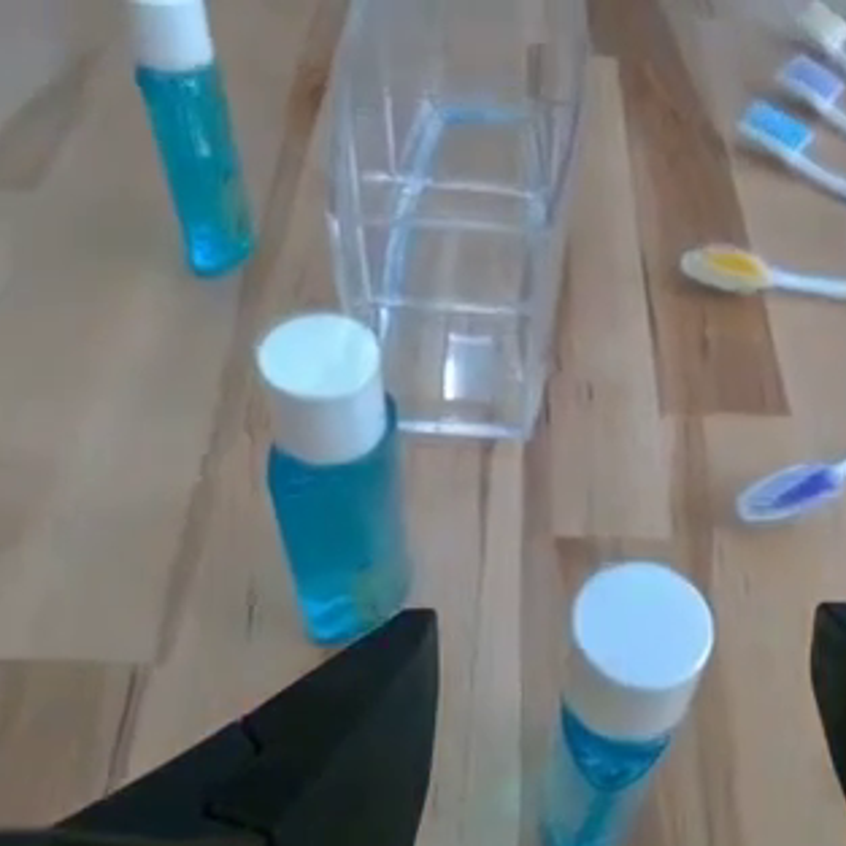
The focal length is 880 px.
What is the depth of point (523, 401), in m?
0.281
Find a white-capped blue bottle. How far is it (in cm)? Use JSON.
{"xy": [220, 241], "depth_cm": 29.8}
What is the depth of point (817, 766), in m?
0.215
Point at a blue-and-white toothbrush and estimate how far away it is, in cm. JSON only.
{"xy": [771, 131], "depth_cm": 37.1}
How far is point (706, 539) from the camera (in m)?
0.255
